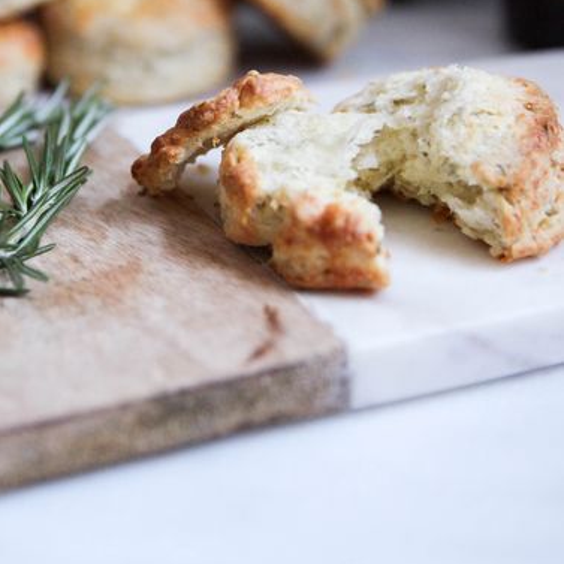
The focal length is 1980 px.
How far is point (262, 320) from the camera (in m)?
0.44
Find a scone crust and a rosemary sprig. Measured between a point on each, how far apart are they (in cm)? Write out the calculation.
Scone crust: pixel (216, 126), depth ≈ 47.8 cm
Rosemary sprig: pixel (24, 207), depth ≈ 47.4 cm
Offset across the image ≈ 5.0 cm
Depth offset = 47.8 - 47.4 = 0.4 cm
Straight-line distance = sqrt(offset across the image^2 + depth offset^2) = sqrt(5.0^2 + 0.4^2) = 5.0 cm
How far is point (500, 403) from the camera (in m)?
0.44
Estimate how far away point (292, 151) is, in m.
0.47
